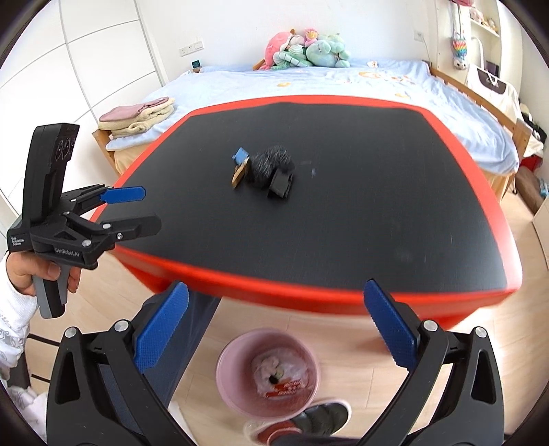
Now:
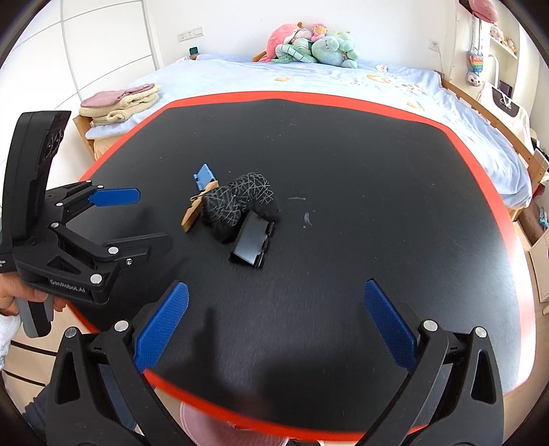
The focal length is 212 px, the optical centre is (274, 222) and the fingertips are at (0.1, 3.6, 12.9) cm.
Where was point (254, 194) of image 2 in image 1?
[279, 157]
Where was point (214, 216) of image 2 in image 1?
[257, 171]
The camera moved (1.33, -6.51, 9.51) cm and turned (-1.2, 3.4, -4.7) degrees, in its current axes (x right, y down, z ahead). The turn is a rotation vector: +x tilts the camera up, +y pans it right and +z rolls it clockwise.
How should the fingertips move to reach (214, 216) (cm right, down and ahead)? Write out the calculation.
In image 1: (257, 171)
Lens distortion: small
Without the rotation = (257, 171) rotated by (1.2, -3.4, 4.7) degrees = (249, 164)
Shift in y = 164 - 216 = -52 px
Pixels from centre = 164 - 222 = -58 px
Depth = (focal length * move down - pixels from centre * move ahead) / shift = (212 * (-6.51) - (-58) * 9.51) / (-52) = (-1380.12 - (-551.58)) / (-52) = -828.54 / (-52) = 15.9 cm
Right of the camera = (x - centre x) * depth / focal length = (214 - 274) * 15.9 / 212 = -4.5 cm
Down from the camera = (y - centre y) * depth / focal length = (216 - 222) * 15.9 / 212 = -0.5 cm
Offset = (right, down, depth) - fingertips = (-4.5, -0.5, 15.9) - (0.1, 3.6, 12.9) = (-4.6, -4.1, 3.0) cm
Between the fingers? no
